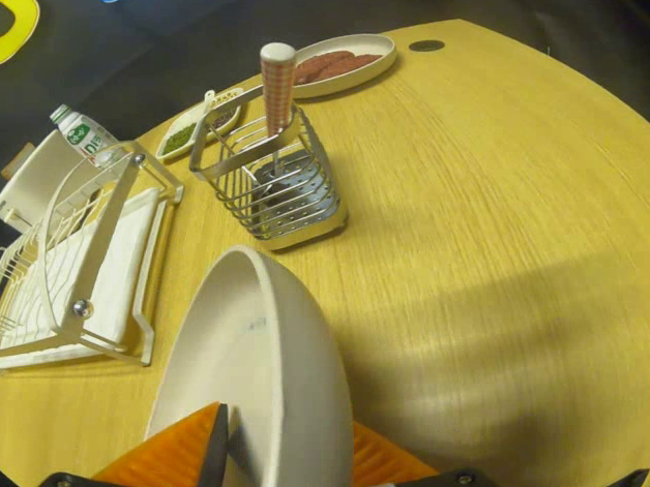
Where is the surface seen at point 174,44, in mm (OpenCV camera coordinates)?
(-276, -478, 527)

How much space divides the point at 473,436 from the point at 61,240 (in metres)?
0.623

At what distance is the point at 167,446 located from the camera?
0.271 ft

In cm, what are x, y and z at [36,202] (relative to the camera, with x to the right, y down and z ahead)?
(-44.6, -9.1, 39.1)

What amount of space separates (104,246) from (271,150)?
0.163 meters

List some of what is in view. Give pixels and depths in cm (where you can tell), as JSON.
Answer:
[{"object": "white plate", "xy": [266, 404]}, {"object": "oval plate carrying brown food", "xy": [343, 63], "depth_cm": 42.5}, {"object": "white toaster", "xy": [32, 181], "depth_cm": 38.4}, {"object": "metal wire basket", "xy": [276, 181]}, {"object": "white wire dish rack", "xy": [68, 261]}, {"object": "spoon", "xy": [276, 88], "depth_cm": 13.1}]

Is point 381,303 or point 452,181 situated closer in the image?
point 381,303

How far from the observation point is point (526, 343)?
0.473 feet

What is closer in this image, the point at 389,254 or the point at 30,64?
the point at 389,254

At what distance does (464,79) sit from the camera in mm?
331

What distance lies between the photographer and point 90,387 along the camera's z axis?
0.760 ft

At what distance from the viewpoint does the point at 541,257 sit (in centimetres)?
17.1

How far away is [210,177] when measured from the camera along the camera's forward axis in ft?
0.634

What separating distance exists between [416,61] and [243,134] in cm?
27.4

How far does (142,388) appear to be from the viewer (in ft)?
0.697

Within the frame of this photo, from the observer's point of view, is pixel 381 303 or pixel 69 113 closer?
pixel 381 303

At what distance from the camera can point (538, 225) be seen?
0.185m

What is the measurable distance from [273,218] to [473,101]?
0.249 metres
